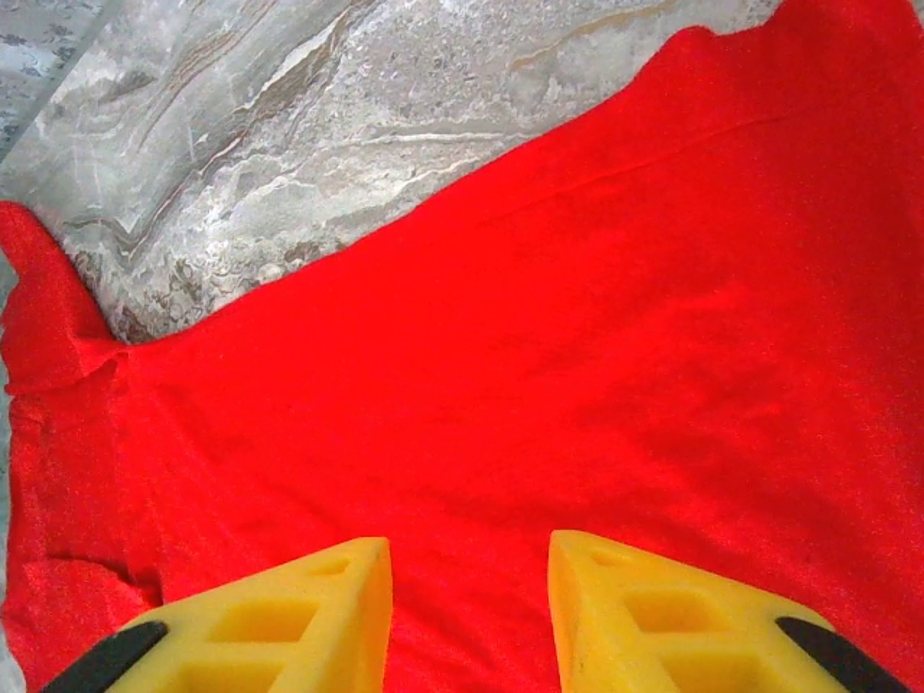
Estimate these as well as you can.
In its own frame, the gripper should go toward the red cloth at x=643, y=335 by 5 centimeters right and 1 centimeter up.
Relative to the camera, the red cloth at x=643, y=335 sits at a depth of 16 centimeters.
